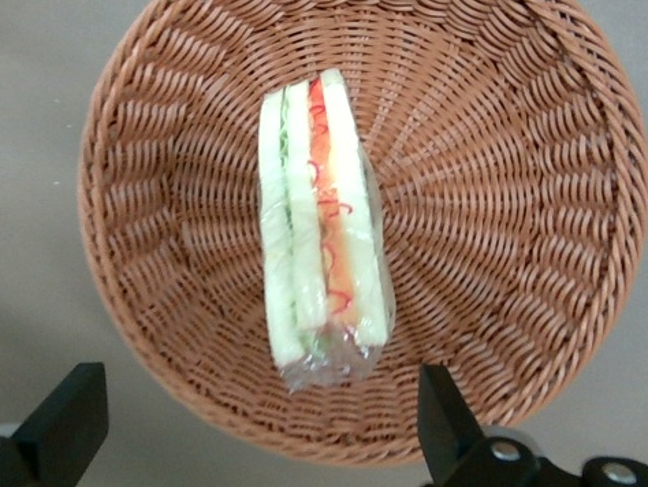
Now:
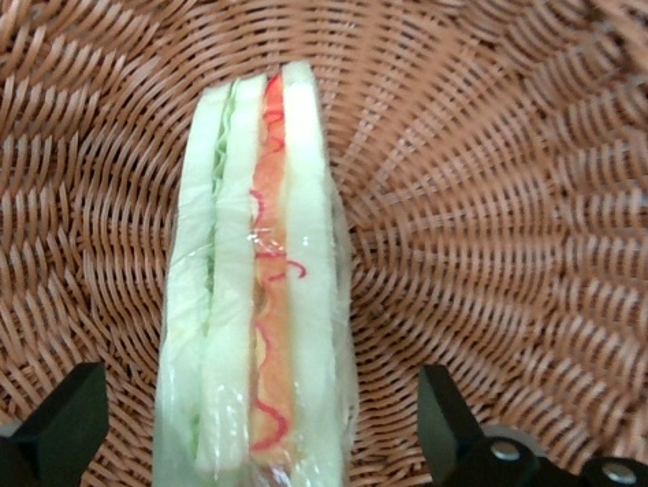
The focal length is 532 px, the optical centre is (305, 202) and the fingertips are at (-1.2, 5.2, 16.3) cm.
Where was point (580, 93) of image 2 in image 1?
[537, 72]
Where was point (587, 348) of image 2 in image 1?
[561, 258]
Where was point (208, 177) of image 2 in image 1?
[277, 155]
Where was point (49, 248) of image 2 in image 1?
[159, 222]
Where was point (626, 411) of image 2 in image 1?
[588, 297]
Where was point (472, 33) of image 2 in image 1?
[455, 34]
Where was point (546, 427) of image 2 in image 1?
[535, 321]
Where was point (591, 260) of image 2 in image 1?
[559, 193]
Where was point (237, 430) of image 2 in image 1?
[321, 301]
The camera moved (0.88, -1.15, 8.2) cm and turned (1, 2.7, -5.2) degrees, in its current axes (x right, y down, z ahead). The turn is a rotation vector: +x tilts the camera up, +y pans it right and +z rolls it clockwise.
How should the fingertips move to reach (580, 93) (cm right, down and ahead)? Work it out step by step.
Same point in image 1: (537, 72)
Lens distortion: small
Corrected for the turn = (537, 72) rotated by (-1, -2.7, 5.2) degrees = (517, 104)
Parallax in x = 517 - 580 = -63 px
Pixels from centre = 517 - 305 = 212 px
Depth = (focal length * move right - pixels from centre * move ahead) / parallax = (532 * 0.88 - 212 * 8.2) / (-63) = (468.16 - 1738.4) / (-63) = -1270.24 / (-63) = 20.2 cm
Right of the camera = (x - centre x) * depth / focal length = (580 - 305) * 20.2 / 532 = 10.4 cm
Down from the camera = (y - centre y) * depth / focal length = (93 - 202) * 20.2 / 532 = -4.1 cm
From the fingertips = (right, down, depth) - fingertips = (10.4, -4.1, 20.2) - (-1.2, 5.2, 16.3) = (11.6, -9.3, 3.9) cm
Between the fingers? no
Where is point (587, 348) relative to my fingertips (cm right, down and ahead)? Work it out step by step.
Same point in image 1: (561, 258)
Lens distortion: small
Corrected for the turn = (561, 258) rotated by (-1, -2.7, 5.2) degrees = (525, 288)
Parallax in x = 525 - 587 = -62 px
Pixels from centre = 525 - 305 = 220 px
Depth = (focal length * move right - pixels from centre * move ahead) / parallax = (532 * 0.88 - 220 * 8.2) / (-62) = (468.16 - 1804) / (-62) = -1335.84 / (-62) = 21.5 cm
Right of the camera = (x - centre x) * depth / focal length = (587 - 305) * 21.5 / 532 = 11.4 cm
Down from the camera = (y - centre y) * depth / focal length = (348 - 202) * 21.5 / 532 = 5.9 cm
From the fingertips = (right, down, depth) - fingertips = (11.4, 5.9, 21.5) - (-1.2, 5.2, 16.3) = (12.6, 0.7, 5.2) cm
Between the fingers? no
